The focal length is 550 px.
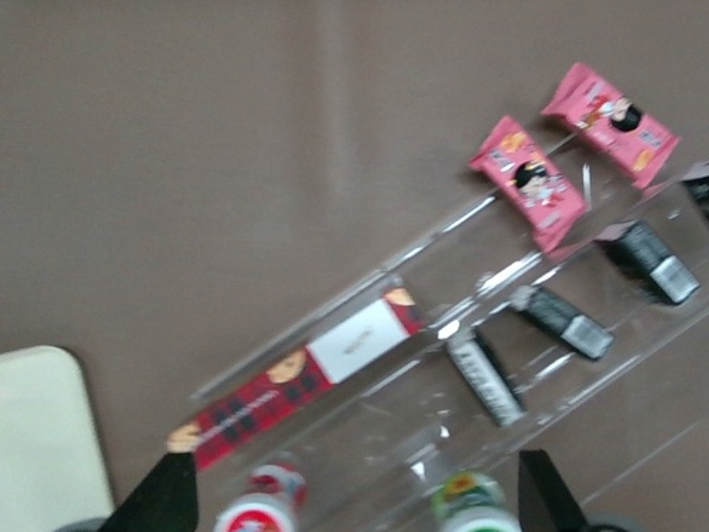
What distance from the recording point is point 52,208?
0.591 m

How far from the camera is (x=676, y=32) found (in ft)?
1.789

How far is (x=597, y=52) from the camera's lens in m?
0.552

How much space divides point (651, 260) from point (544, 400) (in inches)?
7.99

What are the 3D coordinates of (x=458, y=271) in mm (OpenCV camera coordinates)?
(108, 6, 565)

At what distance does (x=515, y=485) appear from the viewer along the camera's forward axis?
46.1 centimetres

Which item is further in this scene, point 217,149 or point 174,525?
point 217,149

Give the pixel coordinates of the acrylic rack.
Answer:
[676, 354]

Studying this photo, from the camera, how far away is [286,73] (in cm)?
57.4

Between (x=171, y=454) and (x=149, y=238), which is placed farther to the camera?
(x=149, y=238)

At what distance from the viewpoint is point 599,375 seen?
54.7 centimetres

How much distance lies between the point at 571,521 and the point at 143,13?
62.8cm

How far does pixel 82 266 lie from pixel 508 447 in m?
0.468

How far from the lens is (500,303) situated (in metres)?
0.560

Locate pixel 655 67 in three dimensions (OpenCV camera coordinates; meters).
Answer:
(0.314, -0.207, 0.548)

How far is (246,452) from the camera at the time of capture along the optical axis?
0.574 metres

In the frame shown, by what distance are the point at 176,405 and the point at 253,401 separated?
0.520 feet
